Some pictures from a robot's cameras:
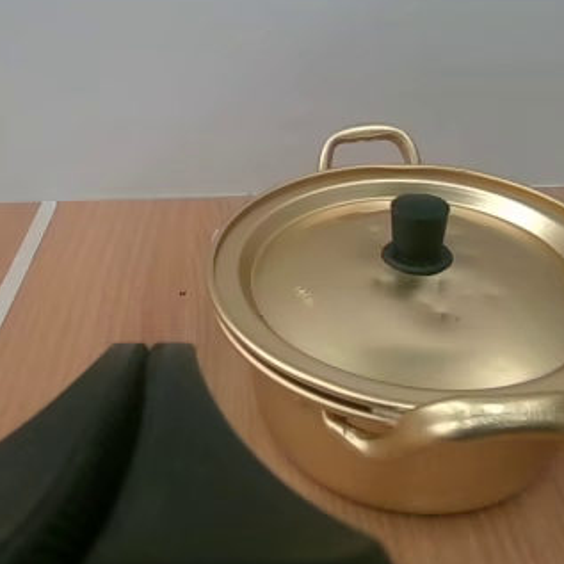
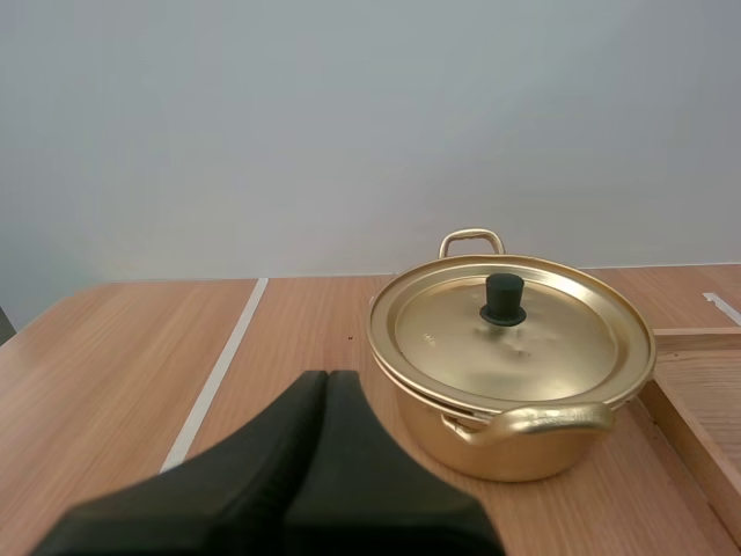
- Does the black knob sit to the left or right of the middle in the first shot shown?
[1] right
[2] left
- [1] right
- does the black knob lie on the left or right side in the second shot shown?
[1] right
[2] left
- [1] right
